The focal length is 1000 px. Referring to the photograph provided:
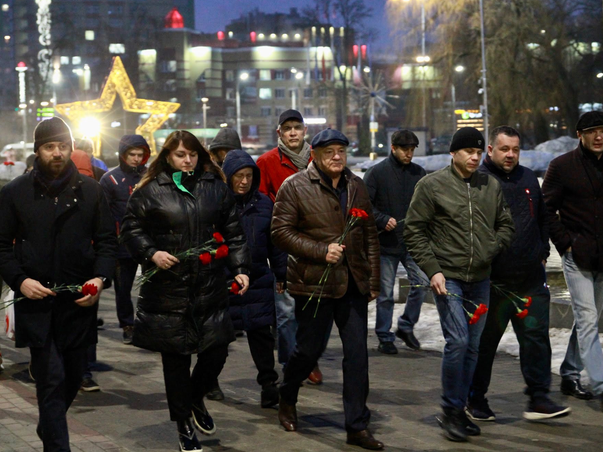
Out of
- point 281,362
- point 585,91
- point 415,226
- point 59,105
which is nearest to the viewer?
point 415,226

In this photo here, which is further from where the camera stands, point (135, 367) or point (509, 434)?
point (135, 367)

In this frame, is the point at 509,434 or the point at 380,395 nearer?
the point at 509,434

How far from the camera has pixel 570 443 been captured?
233 inches

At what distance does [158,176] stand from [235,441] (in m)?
1.71

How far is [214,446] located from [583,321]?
274 cm

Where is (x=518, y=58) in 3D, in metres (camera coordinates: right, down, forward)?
(9.26, -7.15, 42.56)

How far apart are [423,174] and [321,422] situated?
3536 mm

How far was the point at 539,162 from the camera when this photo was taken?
129ft

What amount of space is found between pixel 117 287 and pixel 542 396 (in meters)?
4.96

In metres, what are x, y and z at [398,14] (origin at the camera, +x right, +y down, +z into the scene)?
(4.20, -9.15, 43.21)

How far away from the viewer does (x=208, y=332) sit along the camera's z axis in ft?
18.8

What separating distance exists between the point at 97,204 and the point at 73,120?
35272 mm

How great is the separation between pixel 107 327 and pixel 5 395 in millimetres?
3276

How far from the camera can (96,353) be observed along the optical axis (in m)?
9.44

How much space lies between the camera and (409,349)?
928 centimetres

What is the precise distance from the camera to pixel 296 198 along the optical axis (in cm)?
616

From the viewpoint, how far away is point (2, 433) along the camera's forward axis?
20.9 feet

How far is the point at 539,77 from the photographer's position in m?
42.2

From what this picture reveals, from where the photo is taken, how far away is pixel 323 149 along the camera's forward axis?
6.12 metres

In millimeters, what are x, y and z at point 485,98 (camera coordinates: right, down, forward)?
(7761, -5380, 42040)

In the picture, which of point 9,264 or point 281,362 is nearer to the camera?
point 9,264

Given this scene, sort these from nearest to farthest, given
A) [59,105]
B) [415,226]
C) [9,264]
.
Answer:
[9,264] → [415,226] → [59,105]
